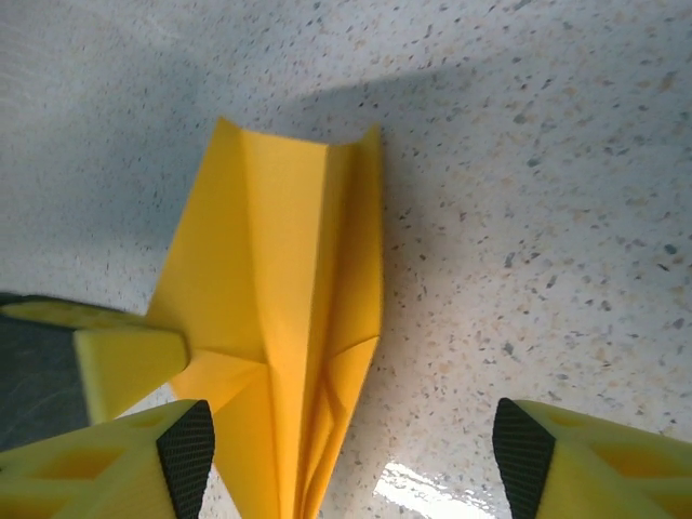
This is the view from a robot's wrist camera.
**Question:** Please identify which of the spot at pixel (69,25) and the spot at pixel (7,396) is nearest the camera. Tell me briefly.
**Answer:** The spot at pixel (7,396), I think.

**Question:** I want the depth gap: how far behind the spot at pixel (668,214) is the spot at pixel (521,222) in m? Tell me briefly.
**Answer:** That's about 0.026 m.

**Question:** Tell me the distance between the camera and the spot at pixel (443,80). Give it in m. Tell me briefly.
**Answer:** The depth is 0.174 m.

